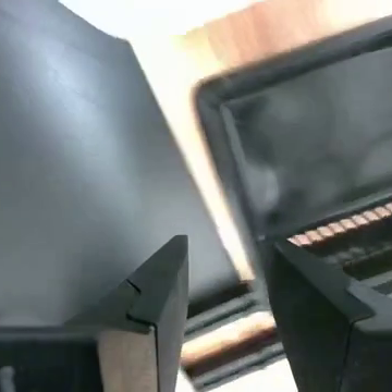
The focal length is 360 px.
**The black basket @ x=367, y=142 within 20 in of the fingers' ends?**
yes

